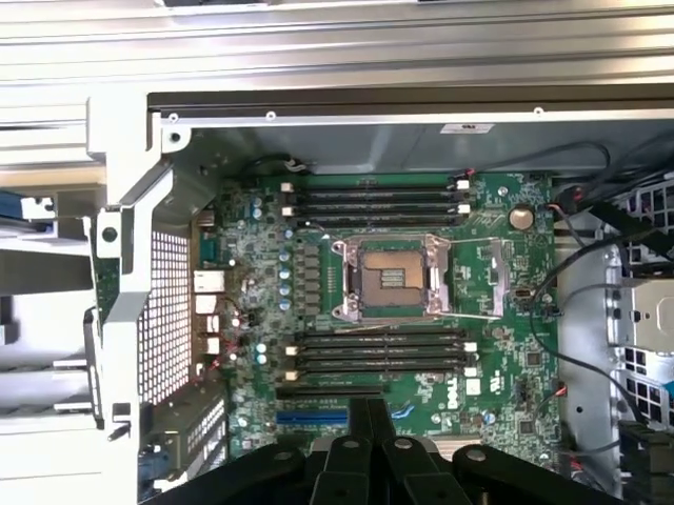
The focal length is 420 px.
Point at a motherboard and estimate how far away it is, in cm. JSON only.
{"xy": [344, 286], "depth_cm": 35.7}
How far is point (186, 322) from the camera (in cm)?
32.1
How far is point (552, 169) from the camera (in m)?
0.34
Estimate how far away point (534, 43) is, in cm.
37.6
